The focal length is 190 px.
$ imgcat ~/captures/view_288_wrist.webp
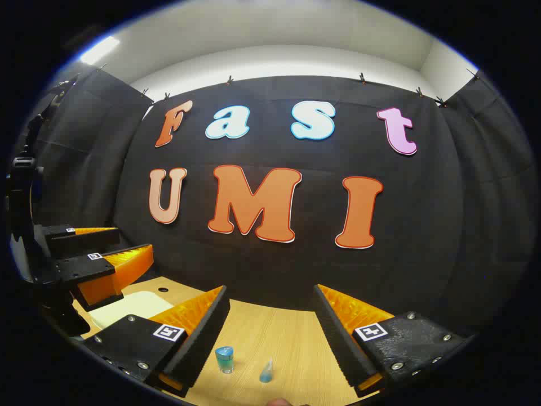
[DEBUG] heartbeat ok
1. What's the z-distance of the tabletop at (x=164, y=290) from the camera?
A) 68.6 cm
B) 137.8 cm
A)
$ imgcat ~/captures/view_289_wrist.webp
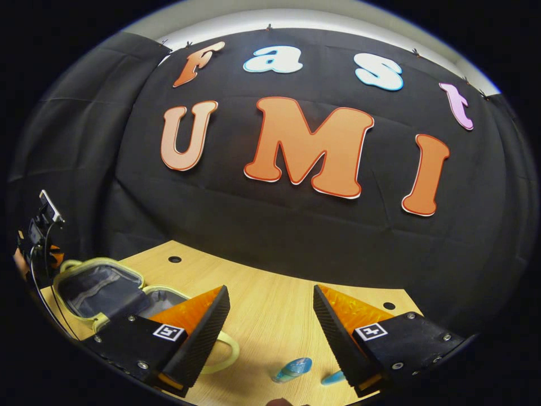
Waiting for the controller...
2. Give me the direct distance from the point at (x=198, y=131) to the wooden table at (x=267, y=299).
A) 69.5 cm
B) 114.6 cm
A)
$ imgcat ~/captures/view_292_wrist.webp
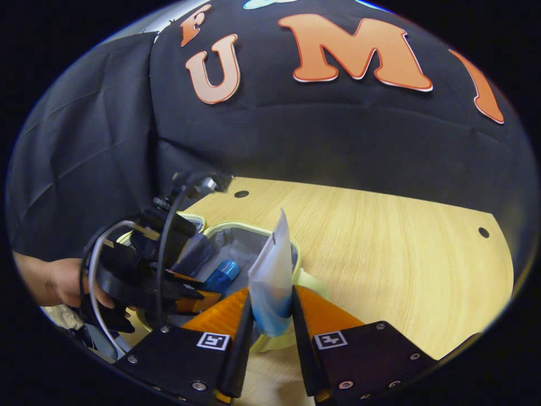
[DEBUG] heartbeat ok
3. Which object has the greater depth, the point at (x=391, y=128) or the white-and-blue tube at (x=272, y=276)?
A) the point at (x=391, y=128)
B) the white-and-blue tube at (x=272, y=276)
A)
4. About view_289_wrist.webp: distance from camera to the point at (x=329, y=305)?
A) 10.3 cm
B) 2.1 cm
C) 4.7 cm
A)
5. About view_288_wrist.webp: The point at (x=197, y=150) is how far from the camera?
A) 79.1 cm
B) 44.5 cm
A)
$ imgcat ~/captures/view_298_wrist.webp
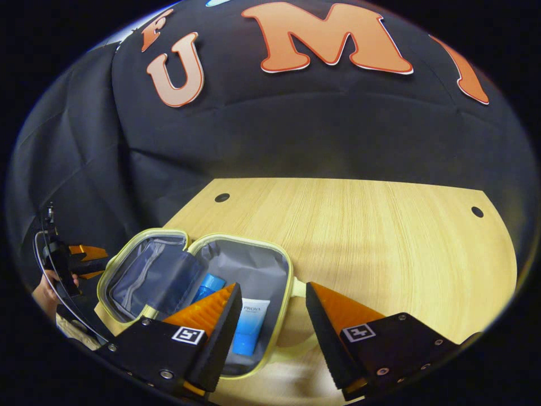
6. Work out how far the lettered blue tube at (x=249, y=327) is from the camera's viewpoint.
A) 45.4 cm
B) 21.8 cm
B)
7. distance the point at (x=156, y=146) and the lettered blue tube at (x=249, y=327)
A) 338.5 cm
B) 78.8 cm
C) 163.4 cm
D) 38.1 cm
B)
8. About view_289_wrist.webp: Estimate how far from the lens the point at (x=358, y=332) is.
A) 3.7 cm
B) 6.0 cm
B)
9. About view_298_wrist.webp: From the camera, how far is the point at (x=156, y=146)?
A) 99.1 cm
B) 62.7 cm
B)
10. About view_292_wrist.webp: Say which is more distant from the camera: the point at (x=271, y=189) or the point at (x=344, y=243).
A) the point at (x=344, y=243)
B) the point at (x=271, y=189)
B)
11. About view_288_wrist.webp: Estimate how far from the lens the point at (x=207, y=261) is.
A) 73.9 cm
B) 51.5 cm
A)
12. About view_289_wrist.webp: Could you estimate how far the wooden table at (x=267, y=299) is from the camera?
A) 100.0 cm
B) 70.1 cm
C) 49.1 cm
C)
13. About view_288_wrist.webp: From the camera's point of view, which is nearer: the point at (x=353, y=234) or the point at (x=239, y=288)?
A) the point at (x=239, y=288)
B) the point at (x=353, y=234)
B)
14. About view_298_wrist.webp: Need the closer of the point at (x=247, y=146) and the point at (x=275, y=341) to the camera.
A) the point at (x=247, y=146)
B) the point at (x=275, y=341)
B)
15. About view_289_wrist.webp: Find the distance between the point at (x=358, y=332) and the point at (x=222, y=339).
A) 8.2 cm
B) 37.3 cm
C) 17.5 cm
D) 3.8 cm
B)
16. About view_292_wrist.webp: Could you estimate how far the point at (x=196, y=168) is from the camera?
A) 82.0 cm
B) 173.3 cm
A)
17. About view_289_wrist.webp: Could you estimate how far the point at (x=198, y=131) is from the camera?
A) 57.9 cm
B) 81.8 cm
A)
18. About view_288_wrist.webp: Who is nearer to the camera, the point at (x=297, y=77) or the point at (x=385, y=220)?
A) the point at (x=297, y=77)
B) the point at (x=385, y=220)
B)
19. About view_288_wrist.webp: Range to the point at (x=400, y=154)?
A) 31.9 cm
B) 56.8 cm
B)
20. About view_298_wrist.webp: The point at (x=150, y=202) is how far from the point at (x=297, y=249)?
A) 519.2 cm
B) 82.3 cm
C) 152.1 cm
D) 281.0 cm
B)
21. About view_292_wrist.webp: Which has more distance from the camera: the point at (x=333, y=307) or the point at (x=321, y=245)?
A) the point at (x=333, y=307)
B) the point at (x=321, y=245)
B)
